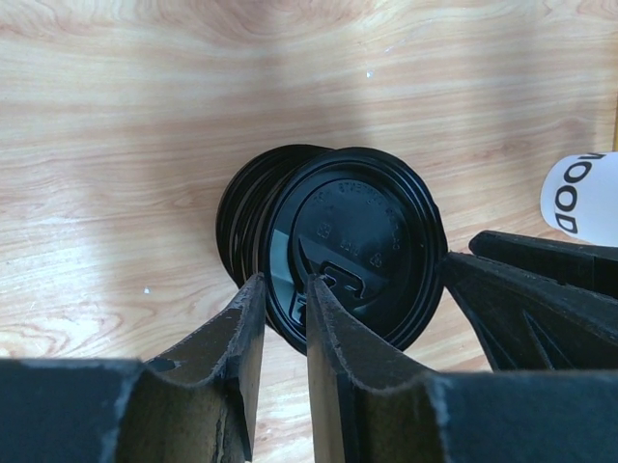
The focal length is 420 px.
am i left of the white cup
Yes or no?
yes
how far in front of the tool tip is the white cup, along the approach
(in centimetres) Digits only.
11.2
